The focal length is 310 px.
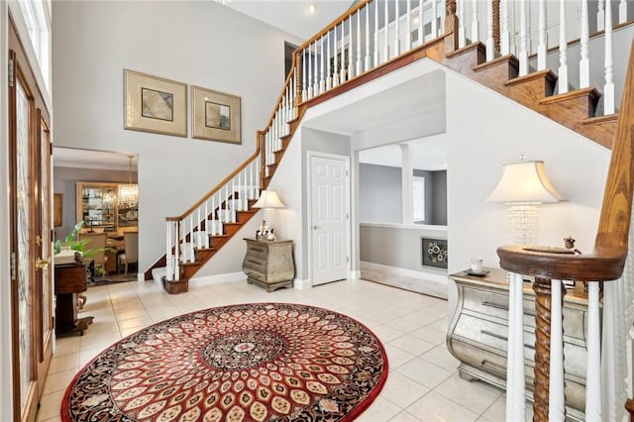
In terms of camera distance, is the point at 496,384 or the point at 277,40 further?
the point at 277,40

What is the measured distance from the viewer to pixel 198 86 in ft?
19.5

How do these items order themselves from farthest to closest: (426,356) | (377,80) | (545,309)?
1. (377,80)
2. (426,356)
3. (545,309)

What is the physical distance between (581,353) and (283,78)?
23.3 feet

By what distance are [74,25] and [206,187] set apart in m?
3.17

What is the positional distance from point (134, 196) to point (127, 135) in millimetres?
2848

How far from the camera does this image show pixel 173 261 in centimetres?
439

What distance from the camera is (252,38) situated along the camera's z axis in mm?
6598

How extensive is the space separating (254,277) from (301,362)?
2499 mm

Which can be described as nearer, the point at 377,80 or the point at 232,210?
the point at 377,80

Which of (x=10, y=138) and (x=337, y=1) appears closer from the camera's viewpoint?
(x=10, y=138)

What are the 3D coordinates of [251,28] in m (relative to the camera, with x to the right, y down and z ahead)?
(-1.42, -3.93, 6.57)

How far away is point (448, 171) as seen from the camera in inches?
106

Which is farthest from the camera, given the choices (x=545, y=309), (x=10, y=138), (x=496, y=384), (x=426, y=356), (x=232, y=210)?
(x=232, y=210)

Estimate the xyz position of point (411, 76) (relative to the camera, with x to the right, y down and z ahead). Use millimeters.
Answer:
(927, -1316, 2996)

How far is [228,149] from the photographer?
20.7 ft

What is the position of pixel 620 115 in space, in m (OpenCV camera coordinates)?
(0.93, -0.29, 0.94)

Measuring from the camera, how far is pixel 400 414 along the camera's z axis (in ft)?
5.89

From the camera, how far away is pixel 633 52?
1.06m

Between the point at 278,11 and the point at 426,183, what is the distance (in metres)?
7.33

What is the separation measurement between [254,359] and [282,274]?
2107mm

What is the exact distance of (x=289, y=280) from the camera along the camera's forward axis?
4625mm

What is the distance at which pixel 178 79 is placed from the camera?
5.72 m
